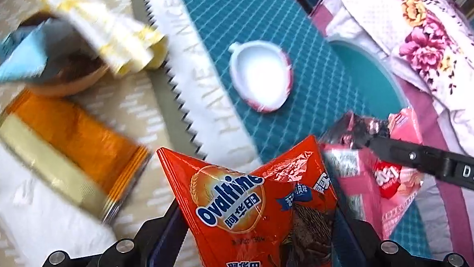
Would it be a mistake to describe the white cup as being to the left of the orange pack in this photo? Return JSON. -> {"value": "yes"}
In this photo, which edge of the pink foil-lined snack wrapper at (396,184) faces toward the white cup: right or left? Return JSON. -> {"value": "left"}
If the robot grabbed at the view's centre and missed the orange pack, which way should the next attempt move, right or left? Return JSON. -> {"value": "left"}
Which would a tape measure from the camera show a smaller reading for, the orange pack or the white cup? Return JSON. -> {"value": "the orange pack"}
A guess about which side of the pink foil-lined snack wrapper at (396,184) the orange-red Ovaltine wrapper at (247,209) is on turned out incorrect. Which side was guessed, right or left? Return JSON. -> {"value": "right"}
